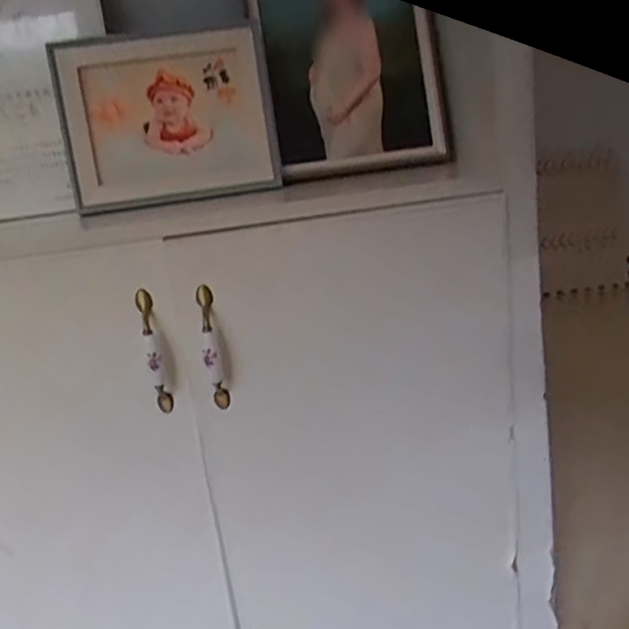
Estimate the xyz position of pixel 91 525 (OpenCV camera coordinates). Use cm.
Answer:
(-26.9, 25.5, 78.0)

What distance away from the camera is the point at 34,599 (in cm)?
79.3

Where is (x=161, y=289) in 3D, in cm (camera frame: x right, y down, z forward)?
(-16.1, -2.6, 67.9)

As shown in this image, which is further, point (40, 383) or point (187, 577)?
point (187, 577)

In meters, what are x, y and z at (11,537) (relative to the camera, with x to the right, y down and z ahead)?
(-0.359, 0.264, 0.766)

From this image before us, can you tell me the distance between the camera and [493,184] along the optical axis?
2.366 ft

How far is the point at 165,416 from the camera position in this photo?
72.3cm

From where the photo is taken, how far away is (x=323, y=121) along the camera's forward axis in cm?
78.8

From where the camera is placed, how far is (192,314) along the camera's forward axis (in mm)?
684

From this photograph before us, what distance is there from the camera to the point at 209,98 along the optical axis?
0.755m

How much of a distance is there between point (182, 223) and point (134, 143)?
149 millimetres

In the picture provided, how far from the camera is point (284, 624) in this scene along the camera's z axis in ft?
2.848

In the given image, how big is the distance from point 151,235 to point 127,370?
0.149 metres

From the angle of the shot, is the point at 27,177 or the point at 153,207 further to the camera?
the point at 27,177

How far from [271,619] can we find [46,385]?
43.2 cm

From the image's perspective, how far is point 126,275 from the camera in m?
0.671

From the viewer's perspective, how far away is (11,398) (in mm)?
712

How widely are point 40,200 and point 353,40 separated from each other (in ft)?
1.426

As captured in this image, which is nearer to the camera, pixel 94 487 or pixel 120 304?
pixel 120 304

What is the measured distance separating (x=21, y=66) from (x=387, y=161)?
0.450 metres

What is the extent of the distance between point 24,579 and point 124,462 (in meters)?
0.201
